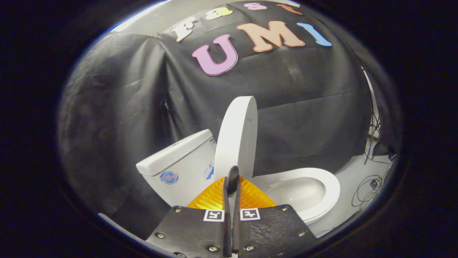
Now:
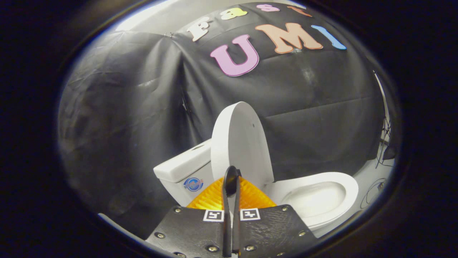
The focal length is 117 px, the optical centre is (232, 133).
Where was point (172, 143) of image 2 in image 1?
[153, 141]
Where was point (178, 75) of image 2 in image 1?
[160, 75]
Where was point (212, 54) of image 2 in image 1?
[193, 54]
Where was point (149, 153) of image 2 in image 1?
[133, 151]
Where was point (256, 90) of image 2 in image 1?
[234, 88]
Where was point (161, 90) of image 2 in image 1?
[144, 90]
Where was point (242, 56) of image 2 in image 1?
[222, 56]
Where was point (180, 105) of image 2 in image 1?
[162, 104]
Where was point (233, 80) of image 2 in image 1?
[213, 79]
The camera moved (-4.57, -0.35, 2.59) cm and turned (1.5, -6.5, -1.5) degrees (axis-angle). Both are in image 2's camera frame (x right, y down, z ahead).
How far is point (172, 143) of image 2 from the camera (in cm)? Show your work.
Match in image 1: (153, 141)
Lens distortion: too large to triangulate
Depth by eye: about 56.5 cm
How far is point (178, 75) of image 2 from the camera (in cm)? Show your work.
Match in image 1: (160, 75)
Lens distortion: too large to triangulate
Depth by eye: about 67.1 cm
